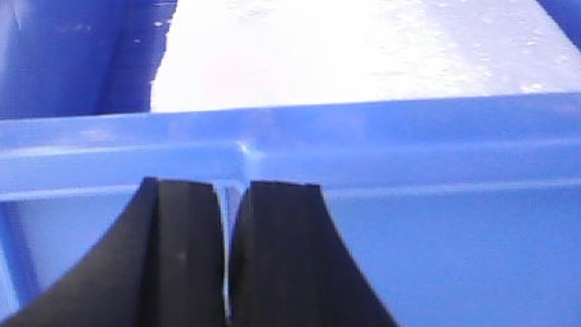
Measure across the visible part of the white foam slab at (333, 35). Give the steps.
True size ~ 23.7 cm
Endpoints: (165, 44), (556, 24)
Size in the image = sqrt((556 - 165)**2 + (44 - 24)**2) = 392 px
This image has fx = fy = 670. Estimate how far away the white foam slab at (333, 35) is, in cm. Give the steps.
Depth = focal length * true size / size in the image = 670 * 23.7 / 392 = 40.5 cm
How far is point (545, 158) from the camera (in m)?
0.172
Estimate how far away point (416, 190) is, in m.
0.173
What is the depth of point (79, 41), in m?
0.452
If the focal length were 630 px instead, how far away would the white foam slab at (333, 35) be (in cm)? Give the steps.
Depth = focal length * true size / size in the image = 630 * 23.7 / 392 = 38.1 cm
